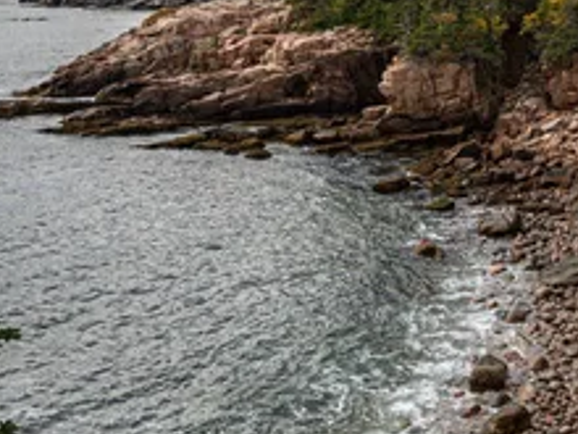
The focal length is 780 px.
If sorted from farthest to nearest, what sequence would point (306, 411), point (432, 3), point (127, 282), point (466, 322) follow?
point (432, 3)
point (127, 282)
point (466, 322)
point (306, 411)

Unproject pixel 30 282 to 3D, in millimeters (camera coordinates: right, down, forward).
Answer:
(-10413, 2687, 35575)

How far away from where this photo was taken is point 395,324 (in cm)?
2896

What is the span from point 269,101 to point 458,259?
34.0 metres

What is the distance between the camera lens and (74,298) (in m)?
33.7

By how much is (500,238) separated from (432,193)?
28.5ft

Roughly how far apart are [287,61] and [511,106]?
65.0 ft

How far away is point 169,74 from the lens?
72943 millimetres

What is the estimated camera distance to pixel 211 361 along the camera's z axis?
27631 millimetres

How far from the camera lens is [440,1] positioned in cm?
5641

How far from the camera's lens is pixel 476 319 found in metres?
28.3

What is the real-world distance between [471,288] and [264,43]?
4404 centimetres

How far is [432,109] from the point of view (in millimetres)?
55770

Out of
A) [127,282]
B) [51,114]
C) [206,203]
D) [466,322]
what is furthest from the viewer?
[51,114]

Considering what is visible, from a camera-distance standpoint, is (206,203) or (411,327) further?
(206,203)

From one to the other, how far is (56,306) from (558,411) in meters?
20.3

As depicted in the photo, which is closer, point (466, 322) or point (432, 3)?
point (466, 322)

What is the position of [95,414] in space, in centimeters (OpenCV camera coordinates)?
(-550, 585, 2508)

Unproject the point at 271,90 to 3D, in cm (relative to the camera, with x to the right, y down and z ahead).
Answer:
(-106, -1038, 6495)

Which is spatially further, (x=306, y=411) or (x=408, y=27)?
(x=408, y=27)

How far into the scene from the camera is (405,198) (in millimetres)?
43643

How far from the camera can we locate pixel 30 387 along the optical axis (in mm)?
26927

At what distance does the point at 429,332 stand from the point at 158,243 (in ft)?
53.9
